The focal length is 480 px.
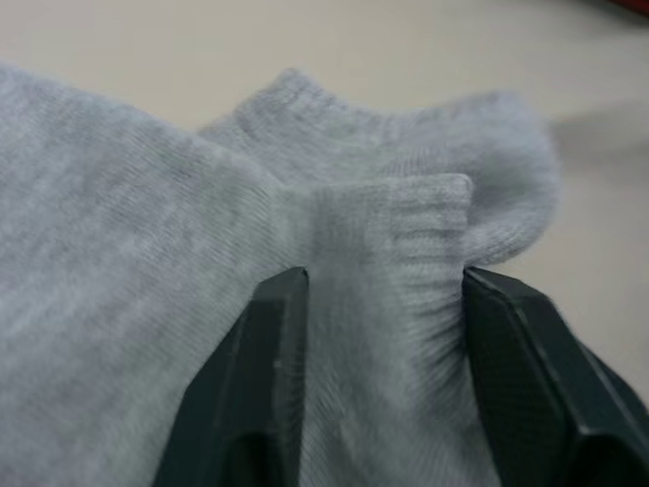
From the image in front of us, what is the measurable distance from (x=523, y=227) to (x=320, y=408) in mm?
53

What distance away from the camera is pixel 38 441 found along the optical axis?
0.077 meters

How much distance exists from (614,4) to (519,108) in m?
0.172

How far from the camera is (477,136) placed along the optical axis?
0.103 metres

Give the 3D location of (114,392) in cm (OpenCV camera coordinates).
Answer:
(-3.7, 2.6, 8.4)

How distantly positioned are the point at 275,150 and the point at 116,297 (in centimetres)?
5.0

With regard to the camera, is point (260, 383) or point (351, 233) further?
point (351, 233)

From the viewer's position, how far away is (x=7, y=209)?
98 mm

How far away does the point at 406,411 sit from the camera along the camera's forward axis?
0.268 feet

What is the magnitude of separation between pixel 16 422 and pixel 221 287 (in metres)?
0.041

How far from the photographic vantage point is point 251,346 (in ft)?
0.227

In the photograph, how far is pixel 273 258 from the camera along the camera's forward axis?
101mm

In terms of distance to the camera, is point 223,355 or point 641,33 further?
point 641,33

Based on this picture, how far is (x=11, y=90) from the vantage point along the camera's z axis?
107 mm

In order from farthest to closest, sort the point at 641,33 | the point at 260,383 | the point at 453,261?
the point at 641,33 > the point at 453,261 > the point at 260,383

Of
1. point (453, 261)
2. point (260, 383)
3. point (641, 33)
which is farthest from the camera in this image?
point (641, 33)

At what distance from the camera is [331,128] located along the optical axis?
0.121 m

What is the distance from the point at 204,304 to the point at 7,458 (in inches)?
1.57

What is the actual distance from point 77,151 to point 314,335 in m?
0.066

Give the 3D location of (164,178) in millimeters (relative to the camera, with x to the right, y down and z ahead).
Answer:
(-36, -14, 107)

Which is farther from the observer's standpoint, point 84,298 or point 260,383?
point 84,298

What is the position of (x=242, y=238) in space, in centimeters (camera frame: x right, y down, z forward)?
(-1.8, -0.1, 10.3)

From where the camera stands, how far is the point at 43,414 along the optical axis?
80 millimetres
